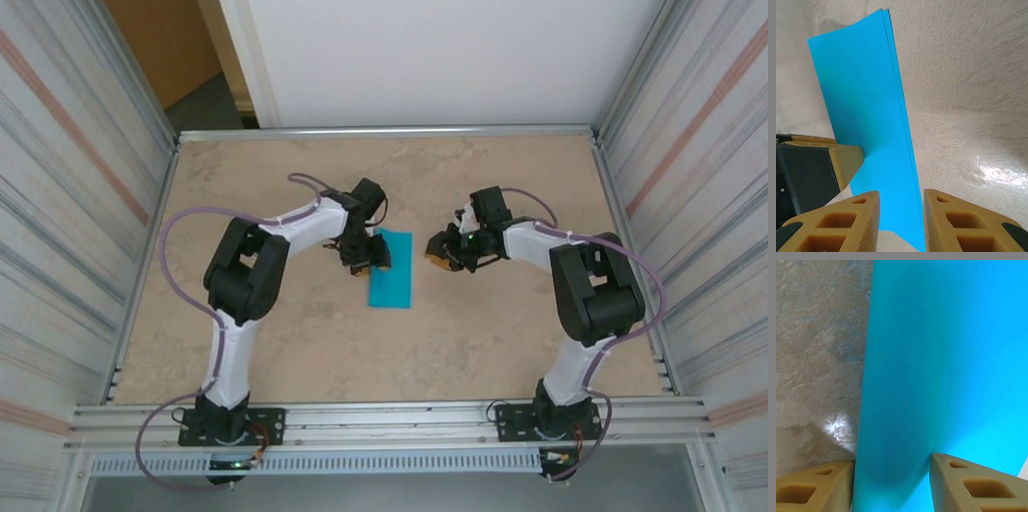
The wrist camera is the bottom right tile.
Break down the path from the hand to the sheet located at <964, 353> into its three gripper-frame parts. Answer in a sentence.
From the current fingertip position, the sheet located at <964, 353> is reached by moving 0.024 meters right, 0.044 meters up and 0.004 meters forward.
